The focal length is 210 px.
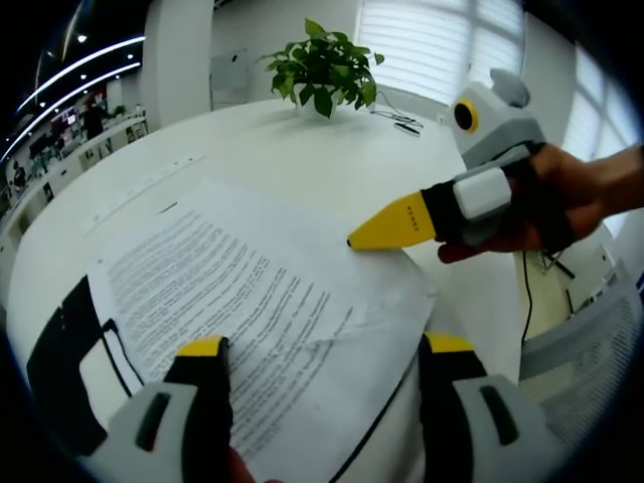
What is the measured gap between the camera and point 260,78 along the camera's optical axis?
2.087 metres

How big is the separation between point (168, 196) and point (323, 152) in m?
0.293

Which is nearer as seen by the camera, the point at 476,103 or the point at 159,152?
the point at 476,103

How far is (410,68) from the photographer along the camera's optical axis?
1422 millimetres

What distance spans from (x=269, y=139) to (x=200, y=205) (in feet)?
0.945

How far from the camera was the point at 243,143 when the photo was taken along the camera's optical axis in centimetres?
41.5

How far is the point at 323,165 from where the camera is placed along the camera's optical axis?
34.6cm

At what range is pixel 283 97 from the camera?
2.268ft

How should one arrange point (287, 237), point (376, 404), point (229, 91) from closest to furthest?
point (376, 404), point (287, 237), point (229, 91)

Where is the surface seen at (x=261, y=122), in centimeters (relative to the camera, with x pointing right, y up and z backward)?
(-19.9, 37.7, -57.3)

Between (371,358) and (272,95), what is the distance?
2936 millimetres

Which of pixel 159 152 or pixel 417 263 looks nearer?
pixel 417 263

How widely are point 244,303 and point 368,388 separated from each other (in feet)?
0.344

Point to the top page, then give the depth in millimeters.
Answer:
(251, 291), 151 millimeters

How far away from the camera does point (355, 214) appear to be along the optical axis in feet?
0.824

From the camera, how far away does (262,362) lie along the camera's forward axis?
0.114 meters

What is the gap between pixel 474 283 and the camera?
0.190m

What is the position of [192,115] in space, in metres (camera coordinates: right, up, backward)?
(-1.667, 1.604, -1.947)
